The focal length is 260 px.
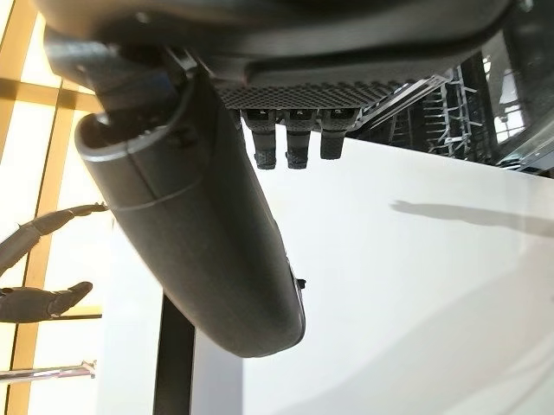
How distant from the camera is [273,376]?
262 mm

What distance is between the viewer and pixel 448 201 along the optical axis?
1.315ft

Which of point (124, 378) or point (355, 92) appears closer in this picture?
point (355, 92)

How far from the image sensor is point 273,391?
0.259m

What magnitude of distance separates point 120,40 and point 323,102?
5.8 cm

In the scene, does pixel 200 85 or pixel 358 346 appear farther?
pixel 358 346

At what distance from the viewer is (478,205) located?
417 mm

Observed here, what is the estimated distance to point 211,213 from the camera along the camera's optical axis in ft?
0.183

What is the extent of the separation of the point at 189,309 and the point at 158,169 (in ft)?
0.136

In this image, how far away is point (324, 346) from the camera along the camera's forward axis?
0.290 metres

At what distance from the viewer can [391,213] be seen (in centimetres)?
36.5

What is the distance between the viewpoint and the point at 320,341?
28.9cm

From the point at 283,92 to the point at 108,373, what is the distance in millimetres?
238

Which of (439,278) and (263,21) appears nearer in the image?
(263,21)

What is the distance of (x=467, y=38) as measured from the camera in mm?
47

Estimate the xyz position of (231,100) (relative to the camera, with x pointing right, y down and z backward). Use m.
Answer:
(-0.014, -0.035, -0.080)

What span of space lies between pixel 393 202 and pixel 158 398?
1.133 ft

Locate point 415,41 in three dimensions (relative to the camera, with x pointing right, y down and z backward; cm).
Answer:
(2.6, -3.2, -4.9)

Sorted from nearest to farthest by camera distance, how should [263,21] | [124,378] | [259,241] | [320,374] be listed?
[263,21], [259,241], [124,378], [320,374]

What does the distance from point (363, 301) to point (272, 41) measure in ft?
1.065

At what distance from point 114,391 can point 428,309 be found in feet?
1.173

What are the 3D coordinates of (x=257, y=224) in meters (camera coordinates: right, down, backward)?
(-0.005, 0.002, -0.065)

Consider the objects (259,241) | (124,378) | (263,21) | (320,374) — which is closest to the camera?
(263,21)
